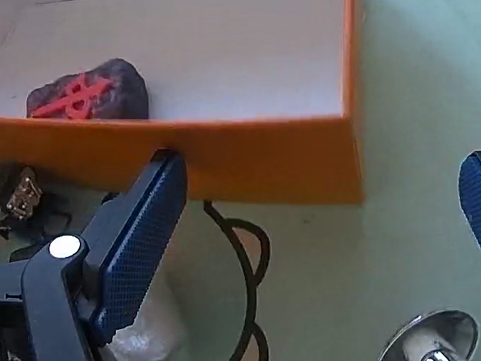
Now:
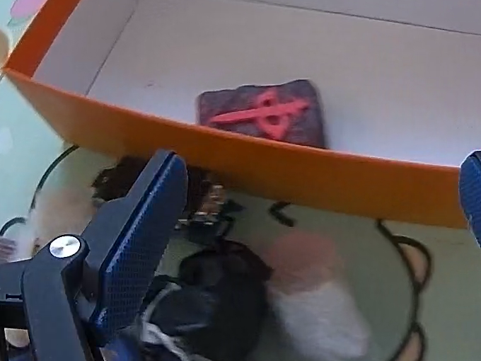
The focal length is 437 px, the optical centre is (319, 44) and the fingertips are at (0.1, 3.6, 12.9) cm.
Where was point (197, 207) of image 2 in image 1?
[8, 202]
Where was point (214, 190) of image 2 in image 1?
[25, 182]
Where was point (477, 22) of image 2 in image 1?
out of view
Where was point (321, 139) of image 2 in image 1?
[122, 118]
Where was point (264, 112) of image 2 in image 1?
[72, 98]
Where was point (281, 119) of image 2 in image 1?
[85, 103]
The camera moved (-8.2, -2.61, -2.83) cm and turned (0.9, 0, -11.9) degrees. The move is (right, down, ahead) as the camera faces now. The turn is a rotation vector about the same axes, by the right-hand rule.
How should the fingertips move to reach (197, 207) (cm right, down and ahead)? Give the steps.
Match in image 1: (8, 202)
Lens distortion: too large to triangulate
Estimated depth ≈ 15.8 cm
Right of the camera ≈ -4.8 cm
Down from the camera ≈ 6.4 cm
From the fingertips = (right, down, depth) - fingertips = (-4.8, 6.4, 15.8) - (0.1, 3.6, 12.9) = (-4.9, 2.8, 2.9) cm
If I closed now, would that point be between the fingertips? no
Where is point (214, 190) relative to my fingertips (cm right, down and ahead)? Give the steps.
Match in image 1: (25, 182)
Lens distortion: too large to triangulate
Estimated depth ≈ 16.5 cm
Right of the camera ≈ -4.2 cm
Down from the camera ≈ 5.8 cm
From the fingertips = (right, down, depth) - fingertips = (-4.2, 5.8, 16.5) - (0.1, 3.6, 12.9) = (-4.3, 2.2, 3.6) cm
If I closed now, would that point be between the fingertips? no
